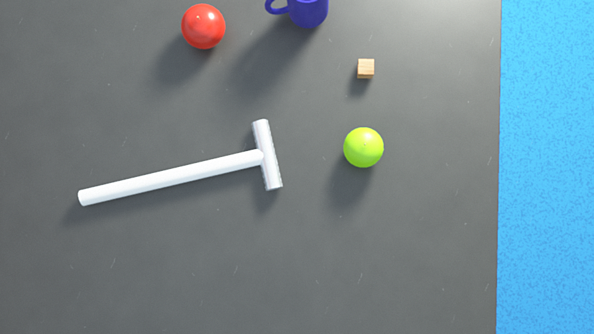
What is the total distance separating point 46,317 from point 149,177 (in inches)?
10.88

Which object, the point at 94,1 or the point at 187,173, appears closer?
the point at 187,173

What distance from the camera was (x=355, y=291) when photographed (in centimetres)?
91.4

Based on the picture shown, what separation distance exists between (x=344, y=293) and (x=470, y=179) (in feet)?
0.89

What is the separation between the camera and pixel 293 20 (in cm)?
96.0

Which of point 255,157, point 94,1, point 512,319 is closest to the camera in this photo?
point 255,157

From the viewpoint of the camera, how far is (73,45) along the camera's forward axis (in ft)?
3.21

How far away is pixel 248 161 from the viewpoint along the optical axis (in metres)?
0.92

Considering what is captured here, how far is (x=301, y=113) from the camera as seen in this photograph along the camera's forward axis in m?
0.95

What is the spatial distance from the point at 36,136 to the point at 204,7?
0.35 m

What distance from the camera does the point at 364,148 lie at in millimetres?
883

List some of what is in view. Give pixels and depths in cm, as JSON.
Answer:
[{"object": "block", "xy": [365, 68], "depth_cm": 93.1}, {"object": "hammer", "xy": [197, 171], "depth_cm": 92.0}]

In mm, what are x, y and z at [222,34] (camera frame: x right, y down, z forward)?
(-119, -213, 935)

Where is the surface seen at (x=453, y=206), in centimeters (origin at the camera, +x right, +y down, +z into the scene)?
(24.8, 6.2, 92.4)

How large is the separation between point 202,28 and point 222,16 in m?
0.05

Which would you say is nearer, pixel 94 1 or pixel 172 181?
pixel 172 181

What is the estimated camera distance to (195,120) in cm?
95.6

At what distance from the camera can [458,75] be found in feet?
3.12
